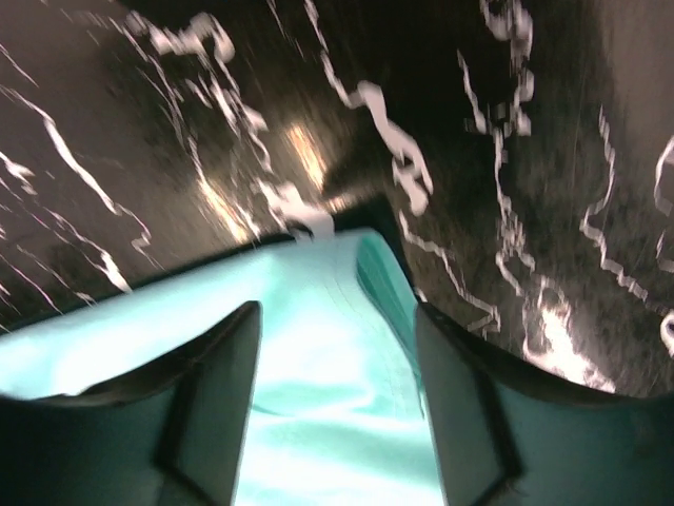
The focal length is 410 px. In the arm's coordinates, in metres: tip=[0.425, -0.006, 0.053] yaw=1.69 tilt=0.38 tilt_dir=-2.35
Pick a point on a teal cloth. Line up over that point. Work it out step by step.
Teal cloth: at (338, 434)
Going straight down, the gripper lands at: (351, 271)
Error right in the image ~ -0.013 m
Error up in the image ~ -0.152 m
Image right, in the arm's axes = (cos(yaw), sin(yaw)) = (cos(1.69), sin(1.69)) = (-0.119, 0.993)
Image up, in the arm's axes = (-sin(yaw), cos(yaw)) = (-0.993, -0.119)
Move = error right * image right + error up * image up = -0.013 * (-0.119, 0.993) + (-0.152) * (-0.993, -0.119) = (0.152, 0.005) m
Goal = tip + move = (0.425, -0.006) + (0.152, 0.005) = (0.577, -0.001) m
Distance to move = sqrt(0.152**2 + 0.005**2) = 0.152 m
Lined up before the move (within 0.02 m)? 0.152 >= 0.02, so no
